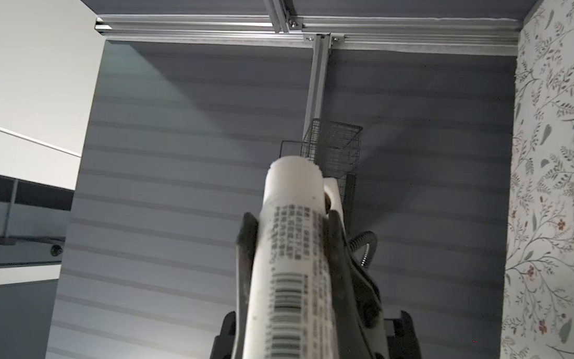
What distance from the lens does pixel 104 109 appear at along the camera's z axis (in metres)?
0.874

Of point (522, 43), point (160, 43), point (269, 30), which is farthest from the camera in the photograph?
point (160, 43)

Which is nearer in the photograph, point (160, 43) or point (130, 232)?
point (130, 232)

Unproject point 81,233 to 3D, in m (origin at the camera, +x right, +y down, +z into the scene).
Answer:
(-0.487, 0.122, 0.825)

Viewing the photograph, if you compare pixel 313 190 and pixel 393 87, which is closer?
pixel 313 190

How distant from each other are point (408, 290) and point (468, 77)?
0.421 meters

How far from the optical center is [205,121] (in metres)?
0.815

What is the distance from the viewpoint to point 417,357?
0.157m

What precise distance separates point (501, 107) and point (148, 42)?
80.6 cm

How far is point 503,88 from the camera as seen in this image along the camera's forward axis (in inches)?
27.82

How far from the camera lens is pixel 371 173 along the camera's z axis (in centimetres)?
72.6

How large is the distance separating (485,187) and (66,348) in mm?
959

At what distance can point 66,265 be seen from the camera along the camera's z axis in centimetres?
81.7

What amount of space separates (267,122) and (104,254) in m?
0.469

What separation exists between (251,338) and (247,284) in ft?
0.073

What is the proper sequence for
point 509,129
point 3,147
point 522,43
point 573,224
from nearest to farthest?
point 573,224 → point 522,43 → point 509,129 → point 3,147

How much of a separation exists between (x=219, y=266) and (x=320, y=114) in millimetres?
376

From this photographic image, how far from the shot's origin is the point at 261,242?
108 millimetres

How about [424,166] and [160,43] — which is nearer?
[424,166]

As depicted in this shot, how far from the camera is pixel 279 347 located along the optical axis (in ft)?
0.276

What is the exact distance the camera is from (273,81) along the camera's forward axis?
801 millimetres

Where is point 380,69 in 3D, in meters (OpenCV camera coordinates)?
(0.199, -0.218, 0.763)

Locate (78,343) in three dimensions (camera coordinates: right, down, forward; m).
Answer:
(-0.474, 0.350, 0.777)
